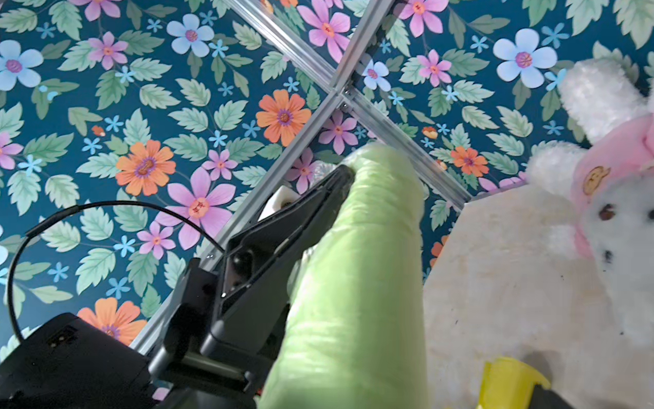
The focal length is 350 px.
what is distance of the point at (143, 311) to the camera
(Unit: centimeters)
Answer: It's 66.3 centimeters away.
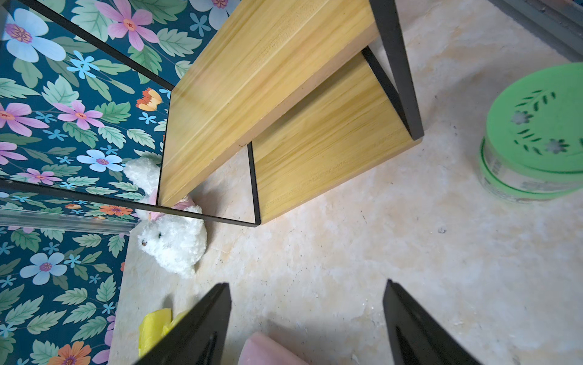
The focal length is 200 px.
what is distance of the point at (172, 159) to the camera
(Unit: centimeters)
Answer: It's 25.8 centimeters away.
